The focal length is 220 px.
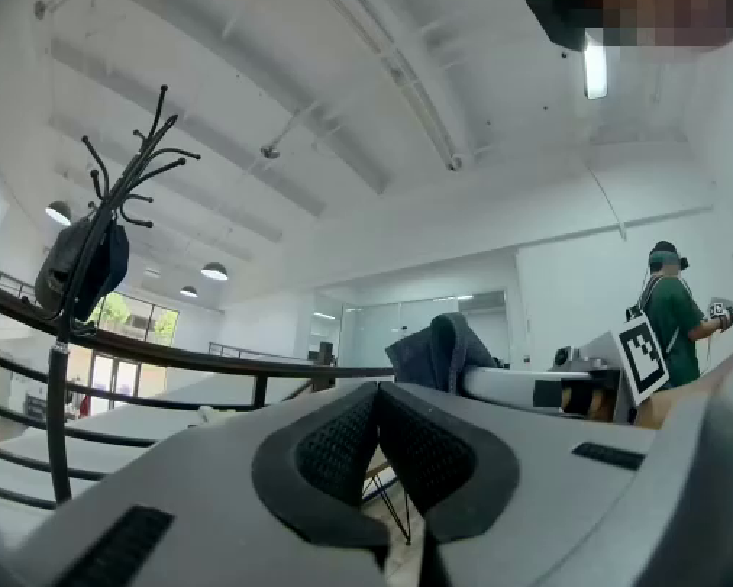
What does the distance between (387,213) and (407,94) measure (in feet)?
6.722

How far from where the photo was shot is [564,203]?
2080 millimetres

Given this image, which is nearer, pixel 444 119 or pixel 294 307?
pixel 444 119

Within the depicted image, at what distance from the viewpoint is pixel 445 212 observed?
314.7cm

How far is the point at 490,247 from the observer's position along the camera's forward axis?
101.70 inches

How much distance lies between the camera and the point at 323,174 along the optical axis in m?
4.001

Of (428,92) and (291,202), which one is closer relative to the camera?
(428,92)

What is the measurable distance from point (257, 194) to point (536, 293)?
224.91 inches

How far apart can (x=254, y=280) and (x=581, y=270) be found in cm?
767.3

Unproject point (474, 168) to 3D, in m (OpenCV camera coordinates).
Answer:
(1.747, -2.025, 3.007)

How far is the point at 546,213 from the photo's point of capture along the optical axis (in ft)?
7.242

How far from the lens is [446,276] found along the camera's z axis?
17.435 feet

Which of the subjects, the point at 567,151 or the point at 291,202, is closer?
the point at 567,151

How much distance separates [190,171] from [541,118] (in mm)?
6668

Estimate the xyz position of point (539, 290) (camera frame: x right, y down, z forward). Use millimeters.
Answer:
(2143, -12, 2275)

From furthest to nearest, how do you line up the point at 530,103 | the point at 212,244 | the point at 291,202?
the point at 212,244
the point at 291,202
the point at 530,103

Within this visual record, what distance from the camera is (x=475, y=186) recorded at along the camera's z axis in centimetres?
292.3

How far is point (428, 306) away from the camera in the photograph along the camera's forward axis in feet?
18.277

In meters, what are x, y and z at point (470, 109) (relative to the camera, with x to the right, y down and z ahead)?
(1.408, -2.535, 2.253)

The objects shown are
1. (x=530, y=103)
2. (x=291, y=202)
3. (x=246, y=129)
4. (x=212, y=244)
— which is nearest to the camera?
(x=530, y=103)

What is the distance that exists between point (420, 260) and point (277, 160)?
333.7 centimetres

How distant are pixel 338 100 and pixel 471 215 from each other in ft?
8.435

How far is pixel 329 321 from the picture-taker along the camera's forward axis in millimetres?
6676
